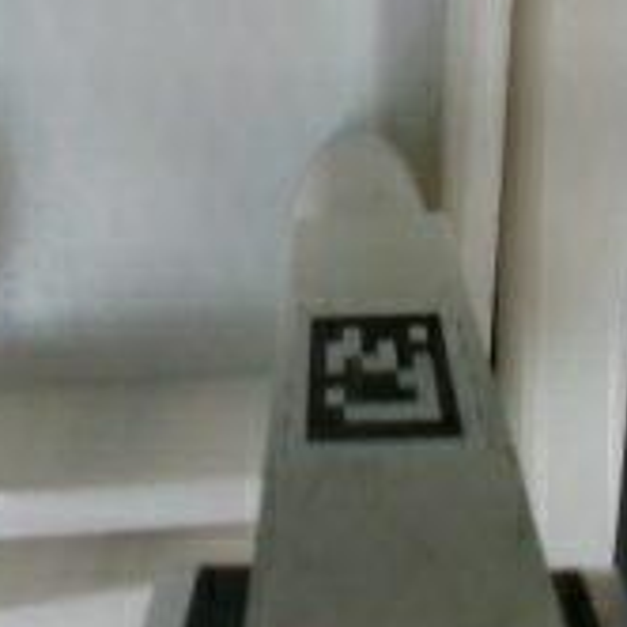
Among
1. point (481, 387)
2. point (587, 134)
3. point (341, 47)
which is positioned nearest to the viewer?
point (481, 387)

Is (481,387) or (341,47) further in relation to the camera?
(341,47)

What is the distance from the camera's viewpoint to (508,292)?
0.413ft

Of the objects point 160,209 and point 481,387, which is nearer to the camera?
point 481,387

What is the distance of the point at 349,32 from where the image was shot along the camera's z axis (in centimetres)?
13.2

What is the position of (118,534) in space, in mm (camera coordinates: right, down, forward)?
(-45, 29, 143)

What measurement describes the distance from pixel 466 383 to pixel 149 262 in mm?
90

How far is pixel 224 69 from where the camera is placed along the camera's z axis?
13.5 cm

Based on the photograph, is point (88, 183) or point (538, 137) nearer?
point (538, 137)

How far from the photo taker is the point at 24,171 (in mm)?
141

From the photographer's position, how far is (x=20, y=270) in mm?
146

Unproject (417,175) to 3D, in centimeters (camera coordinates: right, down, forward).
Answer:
(2.5, -1.8, 14.0)

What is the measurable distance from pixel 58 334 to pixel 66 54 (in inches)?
1.55

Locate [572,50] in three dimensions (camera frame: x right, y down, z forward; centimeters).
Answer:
(4.8, -2.7, 10.7)

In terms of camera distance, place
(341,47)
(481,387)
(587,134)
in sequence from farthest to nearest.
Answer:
(341,47), (587,134), (481,387)

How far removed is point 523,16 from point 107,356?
0.349 feet

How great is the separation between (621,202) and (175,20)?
3.75 inches

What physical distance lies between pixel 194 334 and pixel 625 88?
101mm

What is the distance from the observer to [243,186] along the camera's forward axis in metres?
0.141

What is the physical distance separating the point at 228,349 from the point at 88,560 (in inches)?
1.64

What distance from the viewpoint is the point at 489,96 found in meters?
0.117

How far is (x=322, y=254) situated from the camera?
0.100m

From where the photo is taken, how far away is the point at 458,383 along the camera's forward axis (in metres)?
0.080
